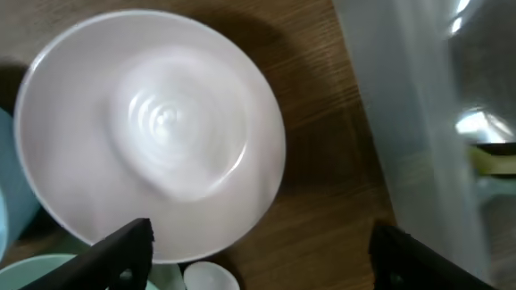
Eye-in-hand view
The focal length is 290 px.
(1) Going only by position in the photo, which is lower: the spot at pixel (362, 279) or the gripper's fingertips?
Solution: the spot at pixel (362, 279)
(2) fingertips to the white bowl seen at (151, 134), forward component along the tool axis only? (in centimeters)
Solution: 8.7 centimeters
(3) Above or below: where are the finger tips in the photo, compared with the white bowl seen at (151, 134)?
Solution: below
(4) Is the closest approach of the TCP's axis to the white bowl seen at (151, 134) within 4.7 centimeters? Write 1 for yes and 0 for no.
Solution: 0
